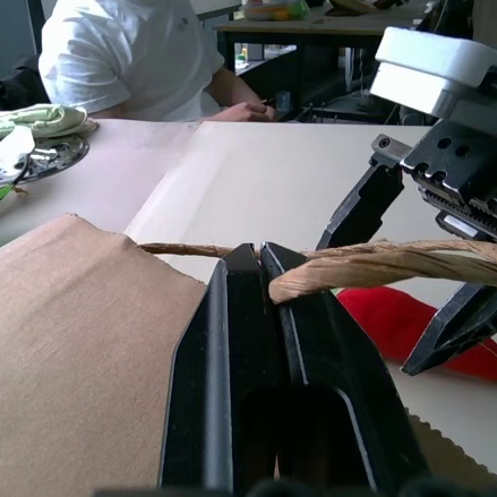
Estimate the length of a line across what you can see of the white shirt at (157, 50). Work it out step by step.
Real size ≈ 37.5 cm
Opposite edges: (43, 37), (222, 58)
Size in the image = √((222 - 43)² + (58 - 37)²) = 180 px
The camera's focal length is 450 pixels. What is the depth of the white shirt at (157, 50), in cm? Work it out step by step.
Distance from the camera = focal length × real size / size in the image = 450 × 37.5 / 180 = 93.8 cm
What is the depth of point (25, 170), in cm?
55.5
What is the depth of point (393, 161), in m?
0.207
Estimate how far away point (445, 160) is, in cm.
17.0
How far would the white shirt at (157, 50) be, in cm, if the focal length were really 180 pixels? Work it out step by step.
Distance from the camera = focal length × real size / size in the image = 180 × 37.5 / 180 = 37.5 cm
